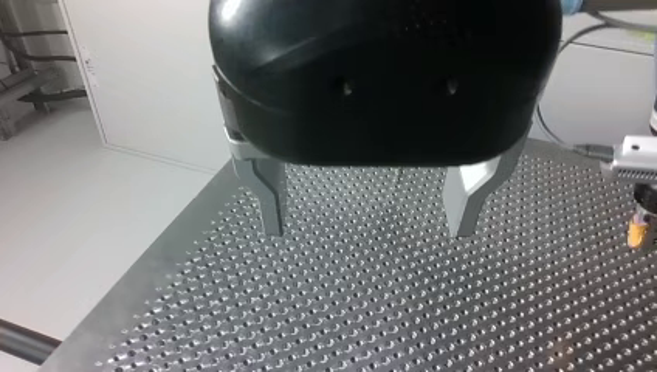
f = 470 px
Check whether the distance from the camera to the spot at (x=208, y=90) is below 400 centimetres. Reply YES or NO.

YES

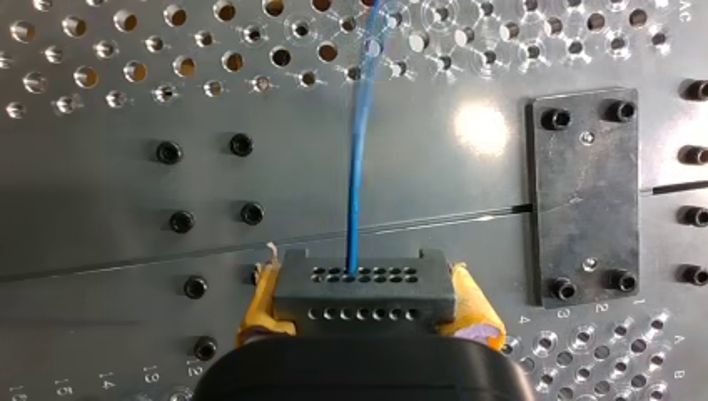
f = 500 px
Check whether the distance from the camera to the spot at (x=132, y=27) is below 10 centimetres. Reply YES or NO.

NO

